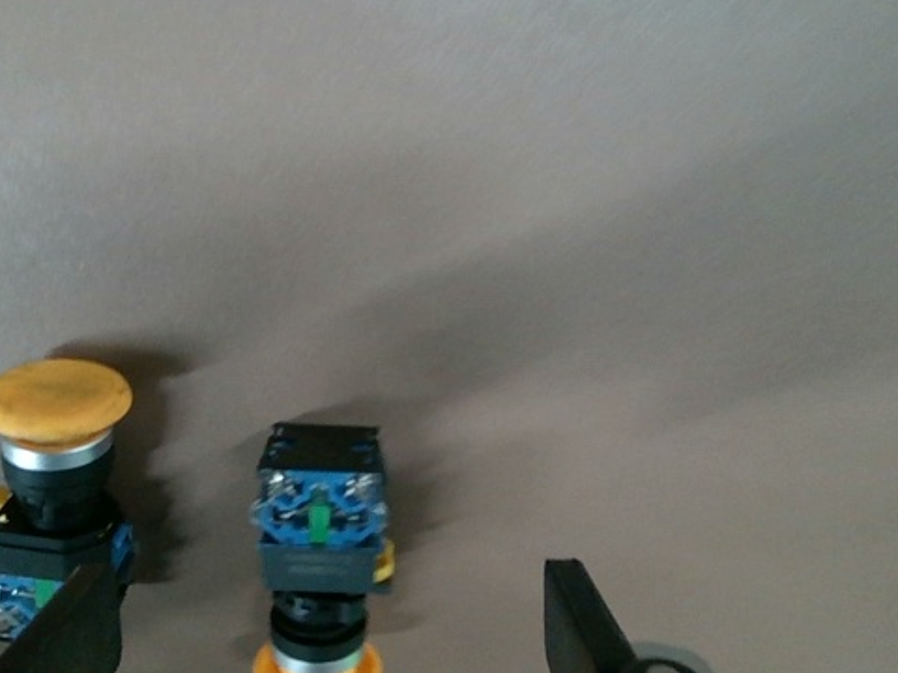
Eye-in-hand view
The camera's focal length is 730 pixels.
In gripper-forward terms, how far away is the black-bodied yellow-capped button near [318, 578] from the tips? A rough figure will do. ~0.04 meters
